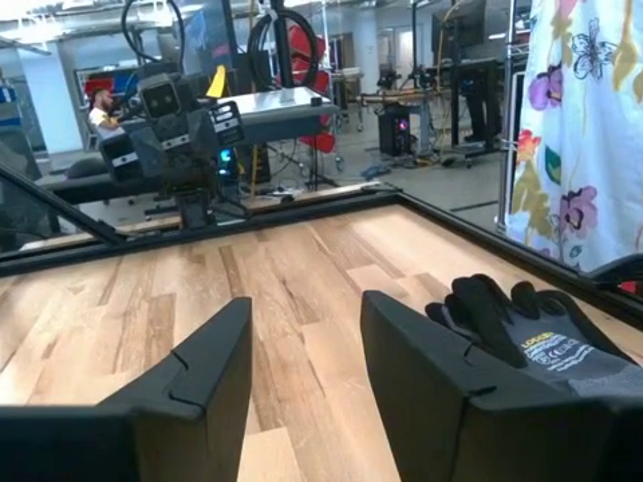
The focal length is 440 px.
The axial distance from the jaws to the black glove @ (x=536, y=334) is 0.217 m.
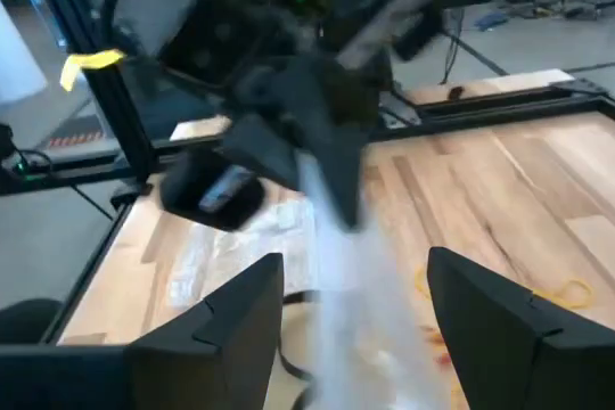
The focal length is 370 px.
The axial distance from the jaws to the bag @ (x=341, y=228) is 0.049 m.
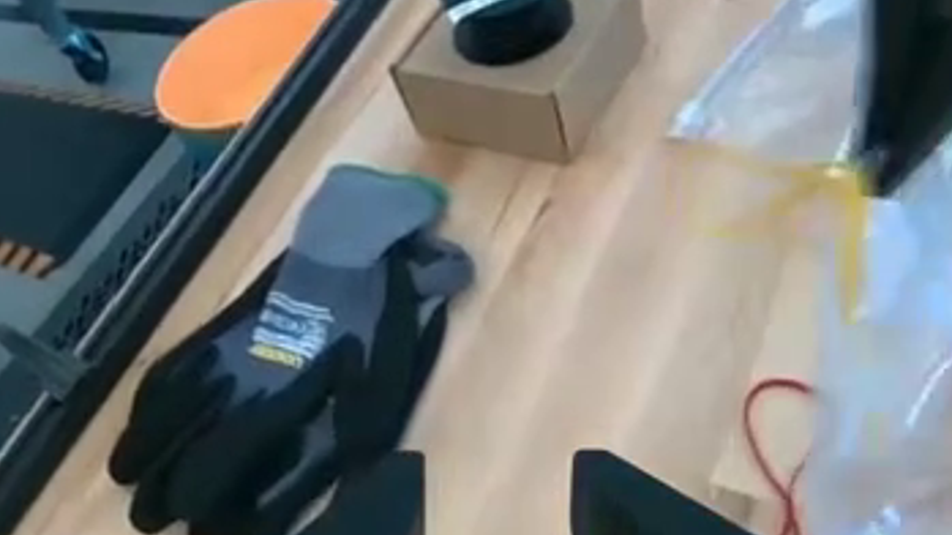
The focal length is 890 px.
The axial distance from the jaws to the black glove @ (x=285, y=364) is 0.321 m.
